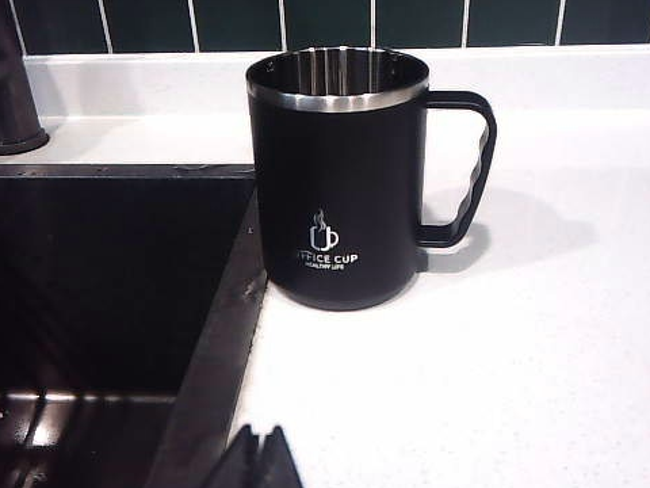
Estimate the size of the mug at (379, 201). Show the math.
Physical size ~ 12.9 cm
Edges: (366, 47), (388, 297)
Size in pixels = sqrt((388 - 366)**2 + (297 - 47)**2) = 251 px
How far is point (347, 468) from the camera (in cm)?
22.4
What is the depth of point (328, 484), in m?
0.219
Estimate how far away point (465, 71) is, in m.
0.526
